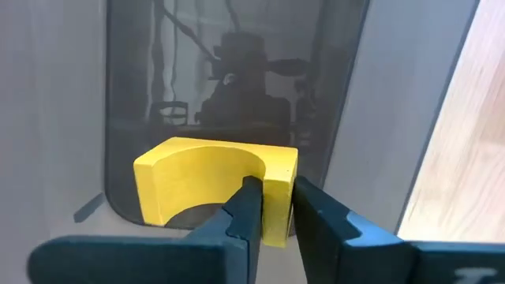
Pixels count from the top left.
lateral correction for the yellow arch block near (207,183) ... left
